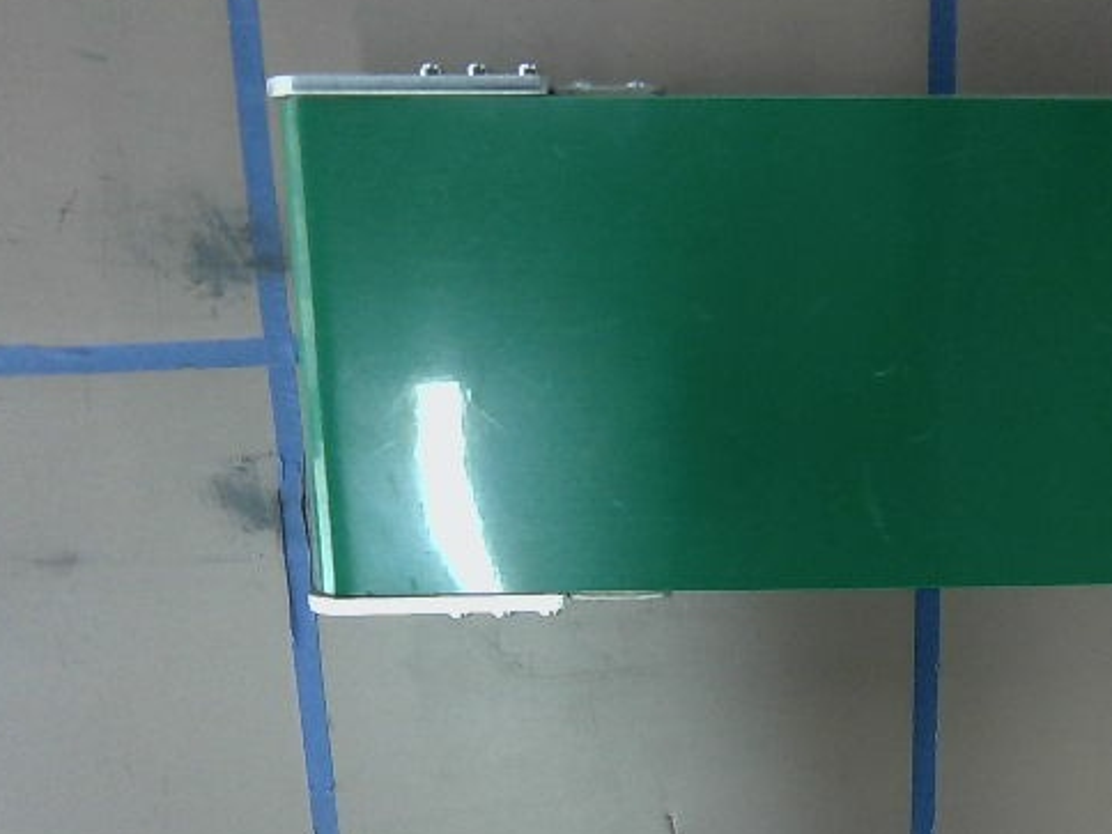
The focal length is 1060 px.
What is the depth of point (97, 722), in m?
0.416
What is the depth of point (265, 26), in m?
0.368
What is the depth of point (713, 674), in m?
0.422
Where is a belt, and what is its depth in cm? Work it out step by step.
Pixel: (887, 334)
Endpoints: (858, 99), (858, 587)
Apparent size = 587 − 99 = 488 px
Real size ≈ 15.0 cm
Depth = focal length × real size / apparent size = 1060 × 15.0 / 488 = 32.6 cm
